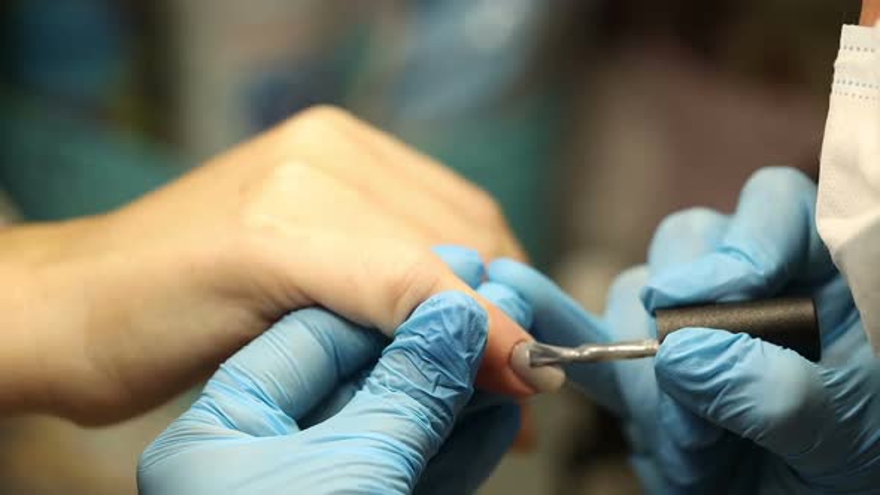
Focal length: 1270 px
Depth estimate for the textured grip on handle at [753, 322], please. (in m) 0.266 meters.
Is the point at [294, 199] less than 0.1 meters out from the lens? No.
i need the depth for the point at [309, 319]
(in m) 0.266 meters.
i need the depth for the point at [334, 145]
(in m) 0.310 meters.
